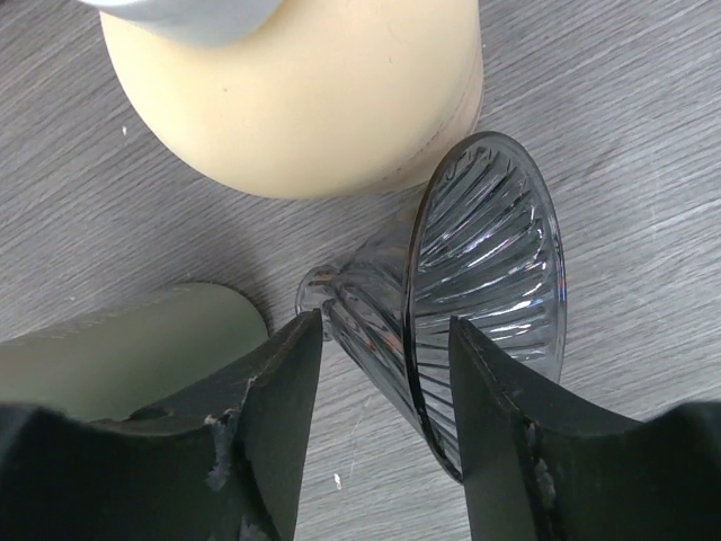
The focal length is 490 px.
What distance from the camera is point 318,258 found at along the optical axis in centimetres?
21.9

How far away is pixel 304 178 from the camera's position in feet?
0.317

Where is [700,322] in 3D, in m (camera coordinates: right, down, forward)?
(0.134, 0.021, 0.182)

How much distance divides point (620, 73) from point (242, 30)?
15.8cm

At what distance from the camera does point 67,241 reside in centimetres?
25.3

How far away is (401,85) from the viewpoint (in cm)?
8.6

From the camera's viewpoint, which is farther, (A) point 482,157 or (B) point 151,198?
(B) point 151,198

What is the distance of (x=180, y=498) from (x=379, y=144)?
67mm

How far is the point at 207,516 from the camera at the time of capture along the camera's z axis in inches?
2.54

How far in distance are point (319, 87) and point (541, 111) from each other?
132 mm

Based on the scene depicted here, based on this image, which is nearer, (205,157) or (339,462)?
(205,157)

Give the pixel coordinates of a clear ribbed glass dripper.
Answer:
(498, 248)

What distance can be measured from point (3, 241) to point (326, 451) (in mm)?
199

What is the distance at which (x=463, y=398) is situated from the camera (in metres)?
0.115

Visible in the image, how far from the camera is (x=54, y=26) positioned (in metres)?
0.233

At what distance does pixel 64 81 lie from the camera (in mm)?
237

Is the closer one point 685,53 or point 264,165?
point 264,165

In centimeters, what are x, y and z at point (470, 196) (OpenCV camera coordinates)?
(3.4, -2.3, 14.9)
